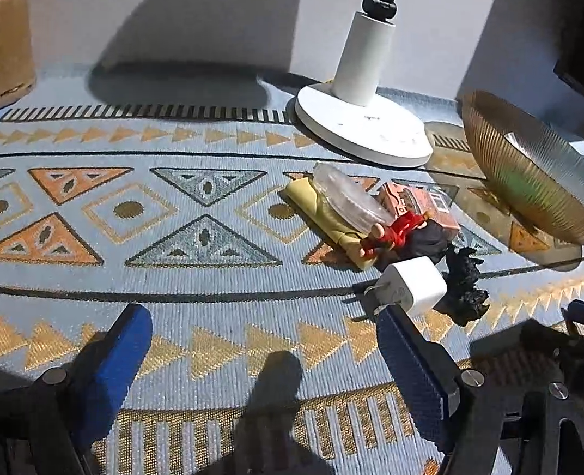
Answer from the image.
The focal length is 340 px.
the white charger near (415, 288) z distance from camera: 16.5 centimeters.
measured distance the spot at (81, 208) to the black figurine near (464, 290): 24.3 centimeters.
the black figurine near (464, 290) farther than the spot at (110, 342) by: 10.2 centimeters.
